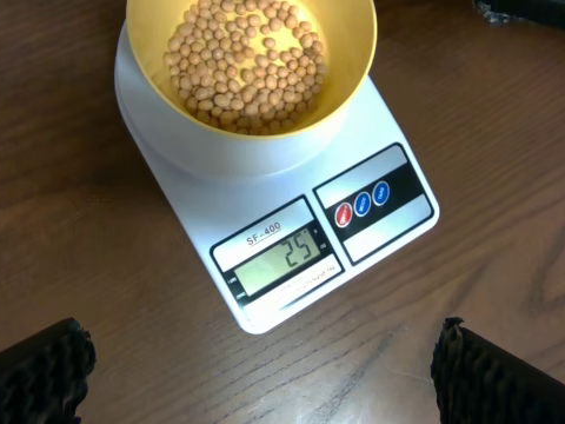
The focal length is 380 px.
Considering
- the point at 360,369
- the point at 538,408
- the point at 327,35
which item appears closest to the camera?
the point at 538,408

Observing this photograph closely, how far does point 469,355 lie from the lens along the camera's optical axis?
0.089 meters

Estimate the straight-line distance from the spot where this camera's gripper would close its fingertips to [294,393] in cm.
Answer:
17.0

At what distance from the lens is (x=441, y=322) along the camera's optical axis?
265 millimetres

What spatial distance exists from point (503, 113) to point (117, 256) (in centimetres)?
29.5

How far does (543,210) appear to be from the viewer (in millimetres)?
288

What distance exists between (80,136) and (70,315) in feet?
0.372

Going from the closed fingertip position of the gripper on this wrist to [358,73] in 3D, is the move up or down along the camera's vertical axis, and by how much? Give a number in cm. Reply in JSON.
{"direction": "up", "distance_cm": 10.2}

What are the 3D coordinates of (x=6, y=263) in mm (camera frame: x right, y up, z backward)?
(-169, -31, -226)

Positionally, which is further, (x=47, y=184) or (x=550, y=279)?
(x=550, y=279)

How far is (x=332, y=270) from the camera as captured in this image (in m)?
0.241

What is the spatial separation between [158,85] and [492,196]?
24.0 centimetres

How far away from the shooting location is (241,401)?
238mm

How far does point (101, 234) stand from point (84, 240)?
1.1 centimetres

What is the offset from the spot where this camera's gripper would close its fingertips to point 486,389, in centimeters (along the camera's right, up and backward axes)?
(4.8, -0.4, 1.3)

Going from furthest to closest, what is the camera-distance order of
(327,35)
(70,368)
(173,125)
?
1. (327,35)
2. (173,125)
3. (70,368)

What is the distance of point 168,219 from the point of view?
0.245m

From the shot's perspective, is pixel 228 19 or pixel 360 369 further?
pixel 360 369

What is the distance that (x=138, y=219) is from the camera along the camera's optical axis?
24.2cm

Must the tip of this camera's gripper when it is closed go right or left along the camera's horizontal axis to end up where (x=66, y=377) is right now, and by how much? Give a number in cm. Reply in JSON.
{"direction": "left", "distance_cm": 4.7}

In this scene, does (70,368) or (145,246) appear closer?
(70,368)

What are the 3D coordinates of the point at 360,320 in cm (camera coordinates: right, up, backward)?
(5.2, -7.3, -25.6)

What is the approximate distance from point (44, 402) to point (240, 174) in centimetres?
15.1

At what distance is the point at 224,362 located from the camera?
9.42 inches

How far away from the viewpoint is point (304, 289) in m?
0.236

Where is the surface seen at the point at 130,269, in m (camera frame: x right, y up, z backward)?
(-0.096, -0.036, -0.237)

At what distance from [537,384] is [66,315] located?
0.790 feet
